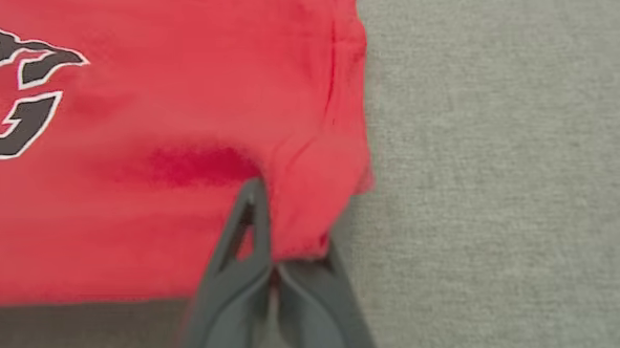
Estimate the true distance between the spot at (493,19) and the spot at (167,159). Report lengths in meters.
Estimated: 0.175 meters.
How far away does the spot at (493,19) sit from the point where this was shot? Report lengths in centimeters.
Estimated at 25.8 centimeters.
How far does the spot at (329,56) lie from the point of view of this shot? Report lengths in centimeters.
I'd estimate 22.8 centimeters.
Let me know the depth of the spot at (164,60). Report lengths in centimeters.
Depth: 24.8 centimeters.
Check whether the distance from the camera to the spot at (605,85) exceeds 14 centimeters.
yep
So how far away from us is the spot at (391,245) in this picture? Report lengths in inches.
About 7.1 inches from the camera.
